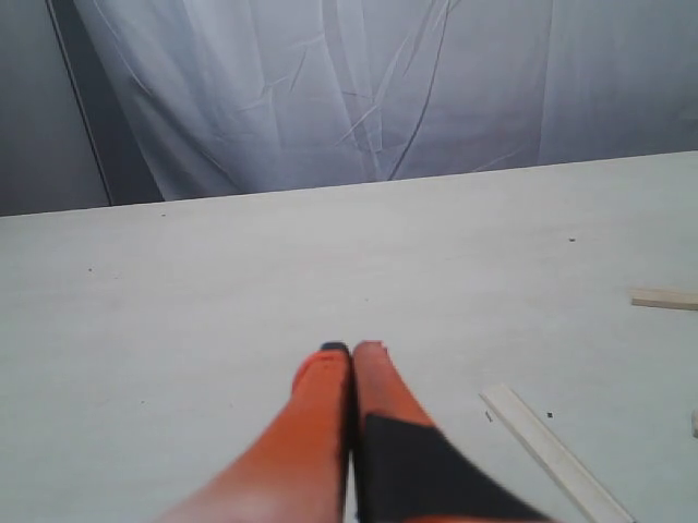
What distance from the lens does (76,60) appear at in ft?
3.077

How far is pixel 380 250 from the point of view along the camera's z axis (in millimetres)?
551

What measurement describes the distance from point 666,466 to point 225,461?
263 millimetres

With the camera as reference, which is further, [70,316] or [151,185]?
[151,185]

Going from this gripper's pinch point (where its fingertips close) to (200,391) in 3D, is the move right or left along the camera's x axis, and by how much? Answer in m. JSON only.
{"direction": "left", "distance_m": 0.109}

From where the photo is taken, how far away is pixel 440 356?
1.332ft

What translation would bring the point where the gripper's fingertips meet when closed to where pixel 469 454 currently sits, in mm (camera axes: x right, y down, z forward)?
(72, 101, 210)

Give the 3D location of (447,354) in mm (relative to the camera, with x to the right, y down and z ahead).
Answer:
(76, 89, 408)

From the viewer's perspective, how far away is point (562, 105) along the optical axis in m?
0.820

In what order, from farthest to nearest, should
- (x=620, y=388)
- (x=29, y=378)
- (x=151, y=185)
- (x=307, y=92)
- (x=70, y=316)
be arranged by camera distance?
(x=151, y=185) → (x=307, y=92) → (x=70, y=316) → (x=29, y=378) → (x=620, y=388)

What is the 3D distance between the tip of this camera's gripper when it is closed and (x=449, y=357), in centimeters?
30.0

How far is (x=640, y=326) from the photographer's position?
1.390ft

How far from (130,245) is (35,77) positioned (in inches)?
20.63

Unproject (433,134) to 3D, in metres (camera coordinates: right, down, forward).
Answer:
(0.132, -0.159, 0.831)

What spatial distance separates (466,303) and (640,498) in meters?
0.195

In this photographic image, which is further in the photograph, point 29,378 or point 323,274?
point 323,274

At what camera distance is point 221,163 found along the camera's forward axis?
2.986 ft

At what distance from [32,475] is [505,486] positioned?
0.946 ft

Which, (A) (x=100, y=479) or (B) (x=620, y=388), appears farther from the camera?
(B) (x=620, y=388)

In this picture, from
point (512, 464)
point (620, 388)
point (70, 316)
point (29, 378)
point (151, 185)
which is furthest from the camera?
point (151, 185)

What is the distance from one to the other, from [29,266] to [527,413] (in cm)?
50.7

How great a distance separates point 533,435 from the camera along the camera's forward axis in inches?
13.36

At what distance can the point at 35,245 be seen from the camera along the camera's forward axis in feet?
2.004

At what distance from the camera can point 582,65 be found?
79.2 centimetres

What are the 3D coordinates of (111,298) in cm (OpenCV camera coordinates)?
(-22.1, 5.7, 50.6)

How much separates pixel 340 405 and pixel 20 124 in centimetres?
102.3

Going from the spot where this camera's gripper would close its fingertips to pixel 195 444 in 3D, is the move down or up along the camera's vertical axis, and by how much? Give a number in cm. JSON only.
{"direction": "down", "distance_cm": 10.2}
